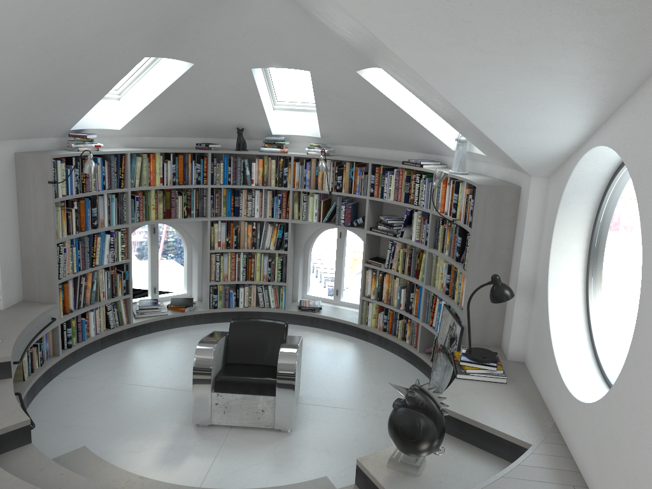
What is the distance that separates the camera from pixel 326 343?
6.34 m

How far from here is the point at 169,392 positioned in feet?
16.7

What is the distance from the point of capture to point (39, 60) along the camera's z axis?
3692 millimetres

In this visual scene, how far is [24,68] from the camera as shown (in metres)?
3.67

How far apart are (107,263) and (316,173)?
244 cm

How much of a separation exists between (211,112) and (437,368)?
11.5 feet

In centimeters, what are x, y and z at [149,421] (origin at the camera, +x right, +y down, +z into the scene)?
(-145, 159, 462)

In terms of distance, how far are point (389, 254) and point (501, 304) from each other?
1.66 m

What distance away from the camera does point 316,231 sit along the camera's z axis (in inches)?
277

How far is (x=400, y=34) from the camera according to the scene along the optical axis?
97.9 inches

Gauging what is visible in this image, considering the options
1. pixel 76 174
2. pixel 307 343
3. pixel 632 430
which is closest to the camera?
pixel 632 430

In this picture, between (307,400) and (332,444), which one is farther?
(307,400)

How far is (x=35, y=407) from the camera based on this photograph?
4.74 m

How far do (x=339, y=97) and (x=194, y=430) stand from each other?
132 inches

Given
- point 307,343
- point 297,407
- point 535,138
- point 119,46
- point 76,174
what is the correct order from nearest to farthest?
point 535,138 → point 119,46 → point 297,407 → point 76,174 → point 307,343

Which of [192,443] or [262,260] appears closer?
[192,443]

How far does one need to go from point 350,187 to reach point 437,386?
239cm

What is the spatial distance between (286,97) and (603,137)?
16.9 m

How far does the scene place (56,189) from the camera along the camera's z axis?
5096mm

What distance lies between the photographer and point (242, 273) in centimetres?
680

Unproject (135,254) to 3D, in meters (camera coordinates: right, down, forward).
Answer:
(-7.94, 1.12, 23.50)

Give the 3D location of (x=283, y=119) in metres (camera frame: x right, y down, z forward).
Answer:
(-0.50, -1.26, 6.57)

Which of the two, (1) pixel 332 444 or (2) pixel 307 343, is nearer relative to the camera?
(1) pixel 332 444
